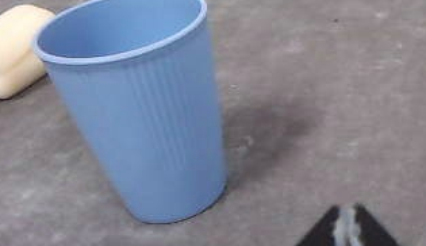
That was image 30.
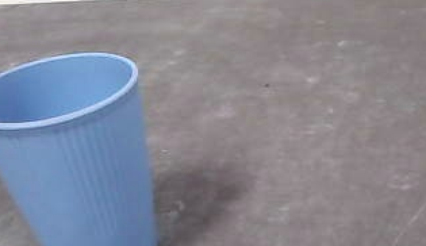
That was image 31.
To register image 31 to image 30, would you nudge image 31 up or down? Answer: up
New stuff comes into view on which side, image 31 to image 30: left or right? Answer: left
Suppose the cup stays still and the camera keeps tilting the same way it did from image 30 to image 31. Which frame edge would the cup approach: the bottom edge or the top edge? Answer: the bottom edge
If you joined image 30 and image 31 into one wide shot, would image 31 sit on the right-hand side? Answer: yes
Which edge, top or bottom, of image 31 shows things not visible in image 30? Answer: top
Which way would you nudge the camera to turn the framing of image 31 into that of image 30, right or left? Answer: left
